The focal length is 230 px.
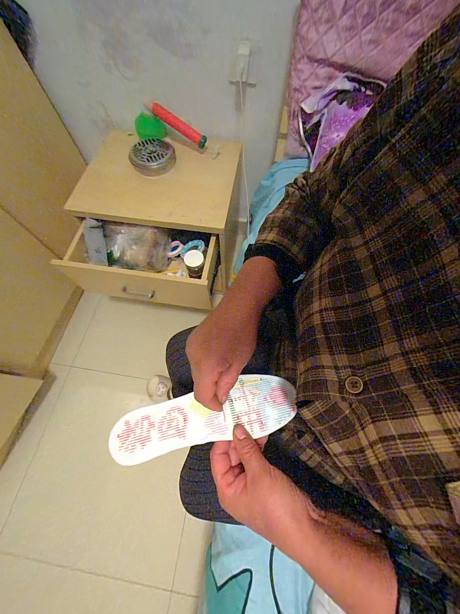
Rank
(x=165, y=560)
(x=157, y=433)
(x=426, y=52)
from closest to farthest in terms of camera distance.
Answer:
(x=426, y=52)
(x=157, y=433)
(x=165, y=560)

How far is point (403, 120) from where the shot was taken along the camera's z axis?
0.610ft

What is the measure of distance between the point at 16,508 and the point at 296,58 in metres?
1.640

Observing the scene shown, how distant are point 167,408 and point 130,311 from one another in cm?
88.7

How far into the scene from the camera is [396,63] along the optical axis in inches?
21.63

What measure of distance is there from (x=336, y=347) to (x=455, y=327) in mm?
99

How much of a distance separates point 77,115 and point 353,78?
902 mm

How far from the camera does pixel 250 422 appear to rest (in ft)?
0.858

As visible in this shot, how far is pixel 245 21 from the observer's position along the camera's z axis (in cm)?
49.2

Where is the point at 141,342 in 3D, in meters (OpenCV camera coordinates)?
(-0.409, 0.161, 1.070)

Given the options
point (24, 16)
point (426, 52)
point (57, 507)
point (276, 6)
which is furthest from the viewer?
point (57, 507)

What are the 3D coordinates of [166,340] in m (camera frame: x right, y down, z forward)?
(-0.303, 0.161, 1.100)

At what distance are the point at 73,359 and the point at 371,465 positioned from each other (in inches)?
43.37

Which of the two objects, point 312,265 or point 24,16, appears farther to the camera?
point 24,16

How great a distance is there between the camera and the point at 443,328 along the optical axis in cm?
20.6

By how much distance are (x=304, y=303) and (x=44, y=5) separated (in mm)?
969

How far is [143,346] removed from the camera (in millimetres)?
1073

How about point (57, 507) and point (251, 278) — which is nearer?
point (251, 278)

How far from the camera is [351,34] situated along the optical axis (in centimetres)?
53.3

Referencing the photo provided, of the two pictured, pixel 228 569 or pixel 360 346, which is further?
pixel 228 569

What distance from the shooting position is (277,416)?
271 mm

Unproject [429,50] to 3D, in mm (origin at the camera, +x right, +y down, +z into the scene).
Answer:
(137, -176, 159)

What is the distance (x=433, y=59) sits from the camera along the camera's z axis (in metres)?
0.160
